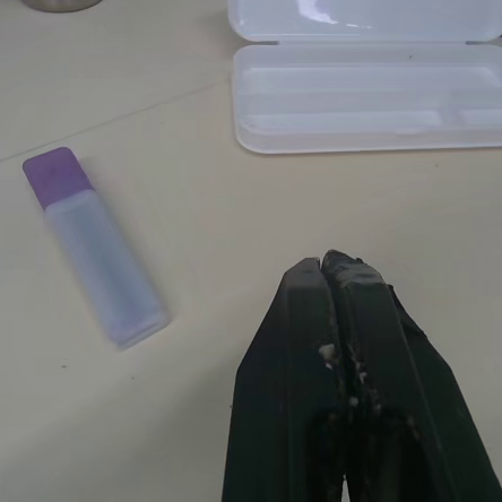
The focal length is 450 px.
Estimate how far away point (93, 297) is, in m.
0.20
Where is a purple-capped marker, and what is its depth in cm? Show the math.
Position in the image: (122, 295)
Opposite edges: (69, 257), (119, 231)
Apparent size = √((119 - 69)² + (257 - 231)²) = 56 px
True size ≈ 2.5 cm
Depth = focal length · true size / apparent size = 450 · 2.5 / 56 = 20.1 cm
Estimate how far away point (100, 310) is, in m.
0.20
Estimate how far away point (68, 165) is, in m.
0.23
